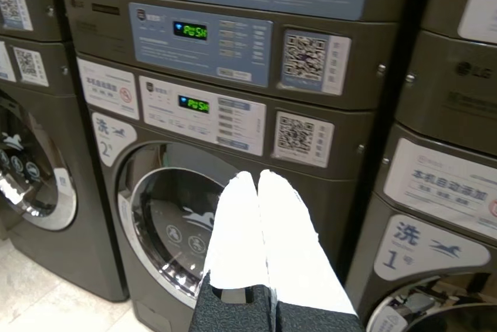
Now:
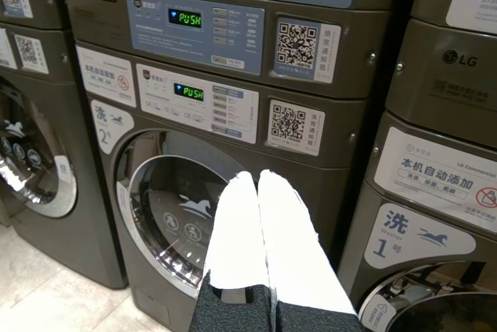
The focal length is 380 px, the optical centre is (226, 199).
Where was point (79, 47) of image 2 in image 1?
[80, 60]
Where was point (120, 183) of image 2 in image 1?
[121, 195]
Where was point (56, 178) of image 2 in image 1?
[55, 191]
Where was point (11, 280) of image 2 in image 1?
[9, 294]
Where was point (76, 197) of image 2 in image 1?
[76, 209]
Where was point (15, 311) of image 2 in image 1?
[14, 326]
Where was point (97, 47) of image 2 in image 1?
[98, 59]
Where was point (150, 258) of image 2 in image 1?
[152, 270]
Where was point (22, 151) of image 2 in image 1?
[20, 164]
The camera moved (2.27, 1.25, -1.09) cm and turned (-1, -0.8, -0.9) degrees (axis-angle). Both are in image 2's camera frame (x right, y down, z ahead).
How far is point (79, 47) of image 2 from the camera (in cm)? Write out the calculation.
Match in image 1: (80, 60)
Lens distortion: small
With the camera's turn undone = (80, 60) rotated by (1, 0.8, 0.9) degrees = (87, 51)
Shift in x = 87 - 79 = 8 px, too small to triangulate
Depth by eye ≈ 85.7 cm
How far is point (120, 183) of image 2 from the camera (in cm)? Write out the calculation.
Match in image 1: (121, 195)
Lens distortion: small
With the camera's turn undone = (121, 195) rotated by (1, 0.8, 0.9) degrees = (127, 187)
Shift in x = 127 - 120 = 7 px, too small to triangulate
Depth by eye ≈ 106.3 cm
